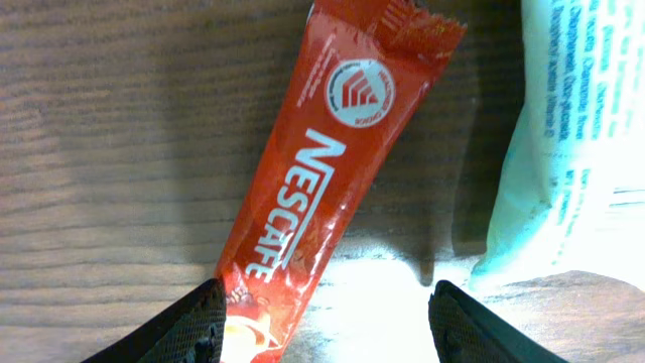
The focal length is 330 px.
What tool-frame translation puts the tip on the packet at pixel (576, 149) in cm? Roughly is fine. 5cm to the right, 5cm up, 1cm back
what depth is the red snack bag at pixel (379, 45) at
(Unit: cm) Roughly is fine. 7cm
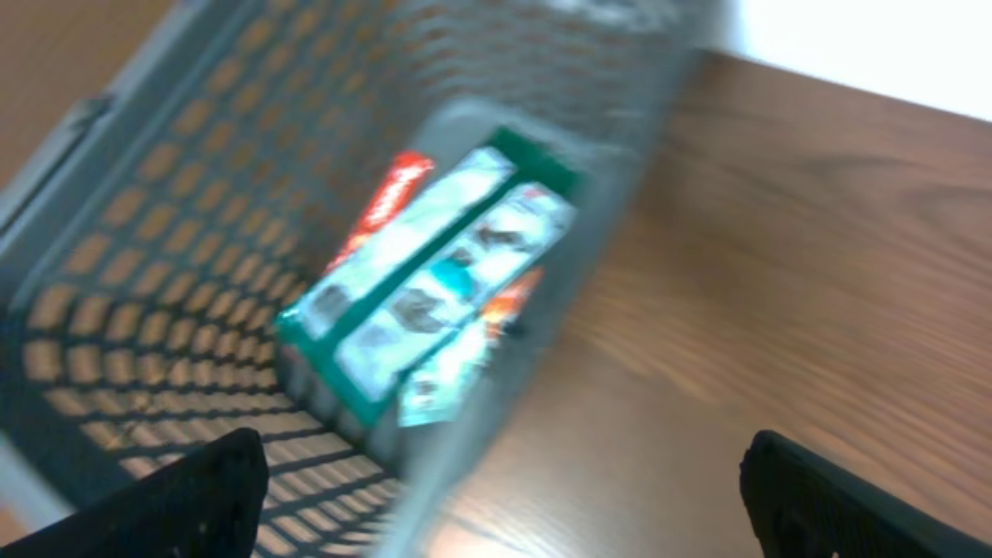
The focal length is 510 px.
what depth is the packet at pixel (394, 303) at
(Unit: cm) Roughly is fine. 43cm
